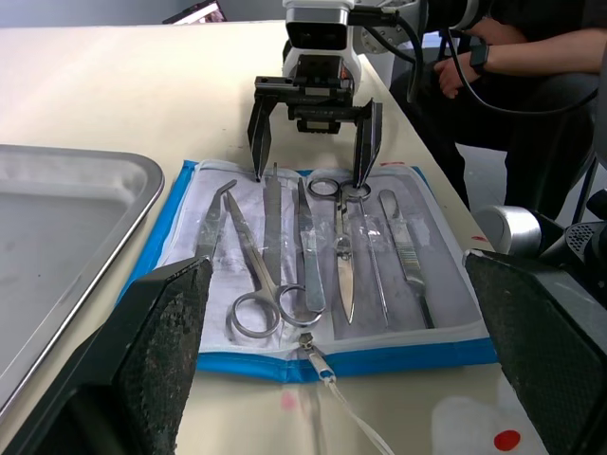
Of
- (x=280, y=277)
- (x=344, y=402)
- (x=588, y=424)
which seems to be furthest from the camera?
(x=280, y=277)

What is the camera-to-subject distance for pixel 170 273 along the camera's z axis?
0.080m

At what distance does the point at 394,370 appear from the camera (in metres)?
0.169

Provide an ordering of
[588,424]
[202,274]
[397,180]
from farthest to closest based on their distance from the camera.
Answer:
[397,180] > [202,274] > [588,424]

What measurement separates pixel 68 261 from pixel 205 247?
8.8 cm

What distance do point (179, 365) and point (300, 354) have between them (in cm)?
10.8

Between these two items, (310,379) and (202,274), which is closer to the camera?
(202,274)

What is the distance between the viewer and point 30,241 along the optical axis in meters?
0.251

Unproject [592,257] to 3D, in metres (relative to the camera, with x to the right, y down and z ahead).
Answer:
(0.240, 0.025, 0.305)

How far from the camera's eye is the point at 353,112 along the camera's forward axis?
28.9 cm

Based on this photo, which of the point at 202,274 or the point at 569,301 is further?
the point at 202,274

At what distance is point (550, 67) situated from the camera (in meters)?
0.829

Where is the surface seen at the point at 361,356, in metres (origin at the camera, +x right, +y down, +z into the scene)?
(0.027, 0.060, 0.173)

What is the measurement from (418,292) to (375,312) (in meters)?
0.028

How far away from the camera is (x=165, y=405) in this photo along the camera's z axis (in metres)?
0.068

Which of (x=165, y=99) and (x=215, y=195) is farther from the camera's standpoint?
(x=165, y=99)

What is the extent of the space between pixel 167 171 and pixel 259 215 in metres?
0.101

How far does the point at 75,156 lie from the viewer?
285mm

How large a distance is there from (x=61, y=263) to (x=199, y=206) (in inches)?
3.67

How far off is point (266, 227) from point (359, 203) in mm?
70

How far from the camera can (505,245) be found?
403 mm

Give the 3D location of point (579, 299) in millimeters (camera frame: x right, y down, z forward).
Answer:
(51, 13, 68)

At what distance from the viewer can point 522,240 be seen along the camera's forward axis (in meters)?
0.397
